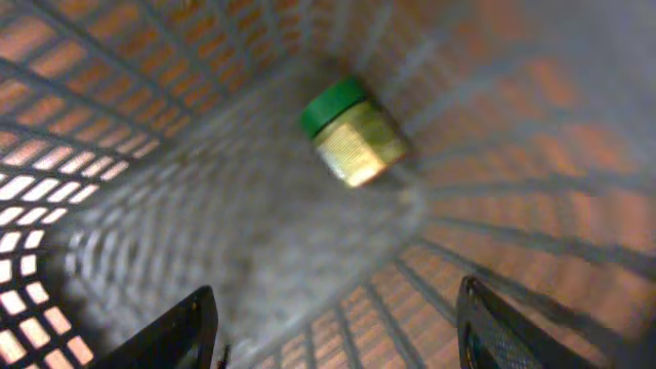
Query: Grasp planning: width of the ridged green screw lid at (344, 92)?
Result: Around 0.022 metres
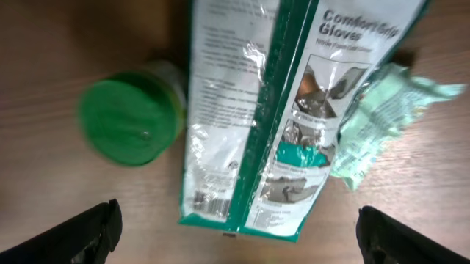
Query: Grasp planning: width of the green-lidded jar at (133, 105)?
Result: Around 0.077 metres
